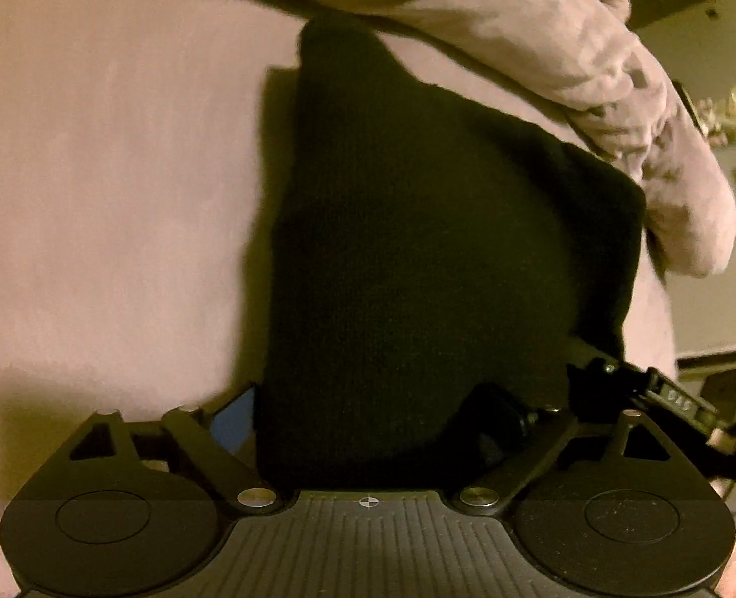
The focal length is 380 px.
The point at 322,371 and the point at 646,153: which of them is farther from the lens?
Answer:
the point at 646,153
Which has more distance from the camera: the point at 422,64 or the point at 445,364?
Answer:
the point at 422,64
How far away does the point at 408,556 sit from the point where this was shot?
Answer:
4.8 cm
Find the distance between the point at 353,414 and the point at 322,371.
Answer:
1.8 cm
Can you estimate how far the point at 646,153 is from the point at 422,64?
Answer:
38.2 cm
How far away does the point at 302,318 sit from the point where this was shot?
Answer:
13.6 cm
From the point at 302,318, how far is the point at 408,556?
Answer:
9.9 cm
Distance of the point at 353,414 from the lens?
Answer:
12.4 cm
